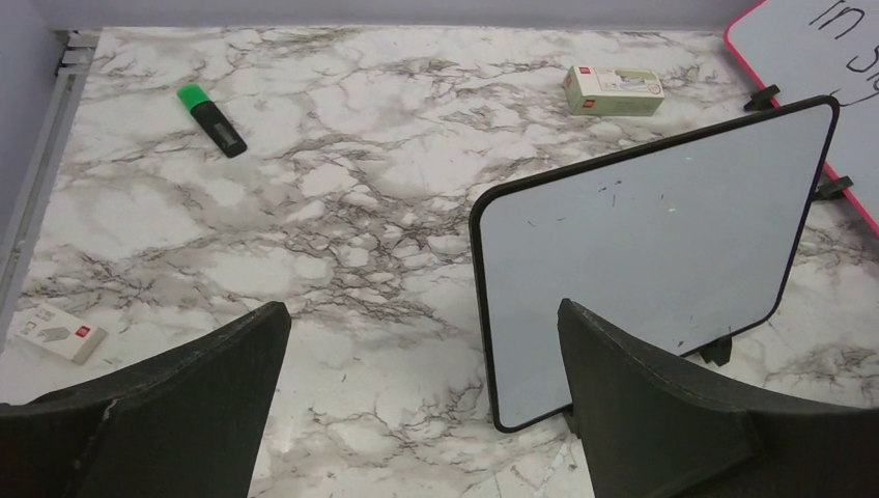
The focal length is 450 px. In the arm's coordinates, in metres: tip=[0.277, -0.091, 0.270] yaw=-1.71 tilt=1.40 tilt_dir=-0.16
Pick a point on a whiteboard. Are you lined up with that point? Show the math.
Whiteboard: pixel (648, 232)
Where the gripper would land if lowered vertically: (395, 433)
Gap right in the image ≈ 0.166 m
Gap up in the image ≈ 0.111 m
Image right, in the arm's axes = (cos(yaw), sin(yaw)) = (cos(-1.71), sin(-1.71)) = (-0.139, -0.990)
Image up, in the arm's axes = (-sin(yaw), cos(yaw)) = (0.990, -0.139)
Move = gap right × image right + gap up × image up = 0.166 × (-0.139, -0.990) + 0.111 × (0.990, -0.139) = (0.087, -0.180) m
Goal = tip + move = (0.277, -0.091) + (0.087, -0.180) = (0.364, -0.271) m
Length of the move = √(0.087² + (-0.180)²) = 0.200 m
Lined up (within 0.02 m)? 0.200 ≥ 0.02, so no
